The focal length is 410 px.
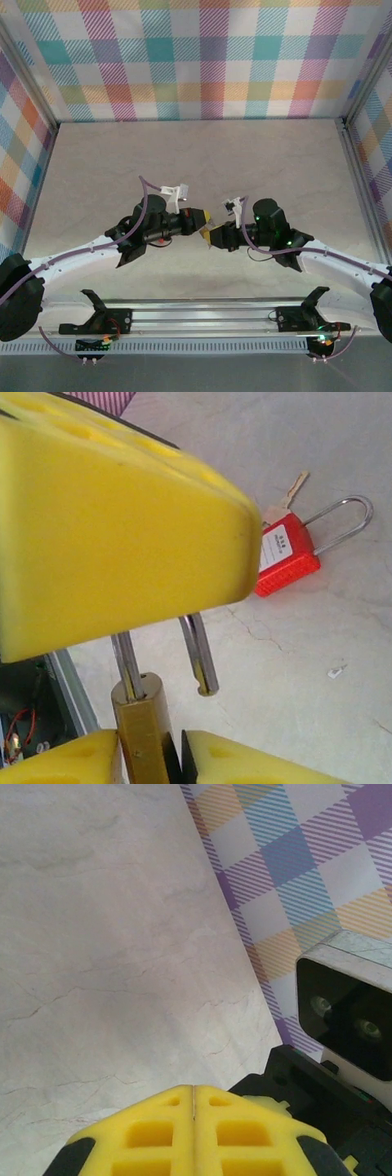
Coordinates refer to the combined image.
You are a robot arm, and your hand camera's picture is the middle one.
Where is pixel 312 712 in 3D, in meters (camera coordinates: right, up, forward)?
(0.064, -0.070, 0.233)

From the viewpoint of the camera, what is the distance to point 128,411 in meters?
0.599

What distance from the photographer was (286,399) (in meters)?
0.365

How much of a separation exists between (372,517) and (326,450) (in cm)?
7.6

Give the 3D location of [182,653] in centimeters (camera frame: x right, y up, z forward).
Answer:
(-1.1, -5.1, 31.7)

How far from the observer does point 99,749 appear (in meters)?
0.076

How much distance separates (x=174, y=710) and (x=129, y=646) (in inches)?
9.09

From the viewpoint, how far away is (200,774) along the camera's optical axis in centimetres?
6.9

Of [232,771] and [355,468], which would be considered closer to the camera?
[232,771]

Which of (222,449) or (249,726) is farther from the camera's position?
(222,449)

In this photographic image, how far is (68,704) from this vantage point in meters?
0.383

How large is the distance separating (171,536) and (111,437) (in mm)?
22

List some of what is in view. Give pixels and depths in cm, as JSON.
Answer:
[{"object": "small brass padlock", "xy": [146, 710], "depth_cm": 8.0}]

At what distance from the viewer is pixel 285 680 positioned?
0.826 feet

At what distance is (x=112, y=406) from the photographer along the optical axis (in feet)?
2.117

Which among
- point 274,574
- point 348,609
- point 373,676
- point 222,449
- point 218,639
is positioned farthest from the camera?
point 222,449

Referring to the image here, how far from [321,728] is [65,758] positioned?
0.184 meters

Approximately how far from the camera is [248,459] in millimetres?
365
